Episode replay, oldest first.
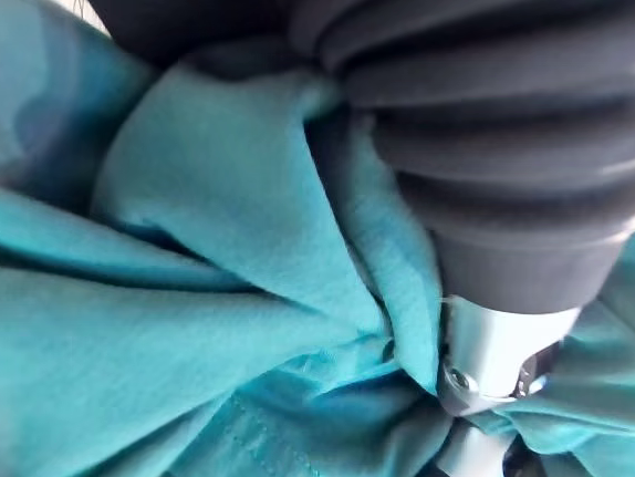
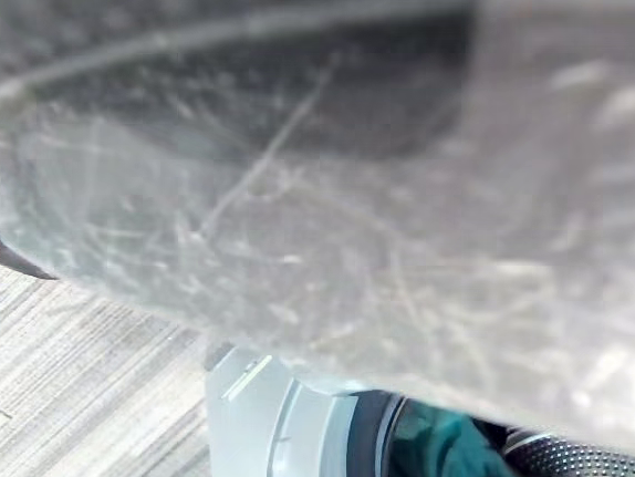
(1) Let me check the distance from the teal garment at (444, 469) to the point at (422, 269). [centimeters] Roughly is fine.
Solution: ~27 centimeters
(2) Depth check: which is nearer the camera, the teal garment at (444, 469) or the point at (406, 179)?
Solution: The point at (406, 179) is nearer.
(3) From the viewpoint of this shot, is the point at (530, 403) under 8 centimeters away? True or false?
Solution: false
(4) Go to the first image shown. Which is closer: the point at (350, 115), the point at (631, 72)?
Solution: I'd say the point at (631, 72).
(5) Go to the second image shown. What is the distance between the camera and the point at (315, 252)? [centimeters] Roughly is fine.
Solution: Estimated at 11 centimeters.
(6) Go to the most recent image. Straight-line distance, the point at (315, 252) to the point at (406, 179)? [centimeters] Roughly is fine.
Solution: Close to 4 centimeters.
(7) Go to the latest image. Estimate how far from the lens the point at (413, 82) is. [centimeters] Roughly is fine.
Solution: Somewhere near 9 centimeters.
